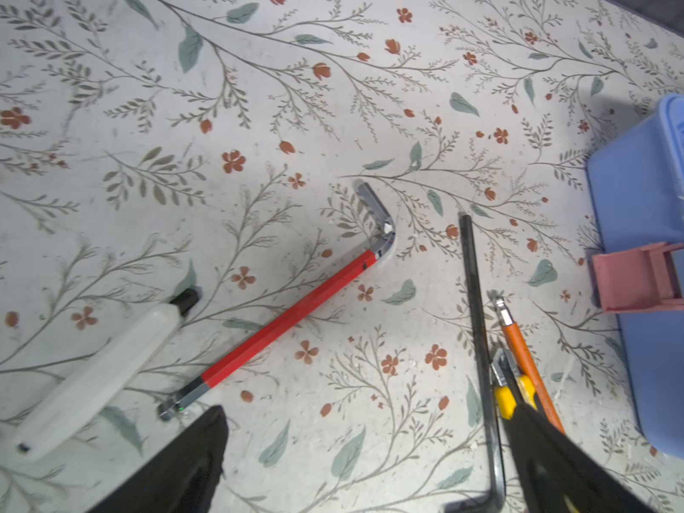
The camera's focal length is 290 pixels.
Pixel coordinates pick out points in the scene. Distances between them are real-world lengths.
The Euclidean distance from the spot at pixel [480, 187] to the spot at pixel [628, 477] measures 246mm.
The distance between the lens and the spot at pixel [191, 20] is 235mm.
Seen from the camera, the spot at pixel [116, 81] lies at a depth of 216mm.
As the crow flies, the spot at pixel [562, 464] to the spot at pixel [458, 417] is 149mm.
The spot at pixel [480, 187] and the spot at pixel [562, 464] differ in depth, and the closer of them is the spot at pixel [562, 464].
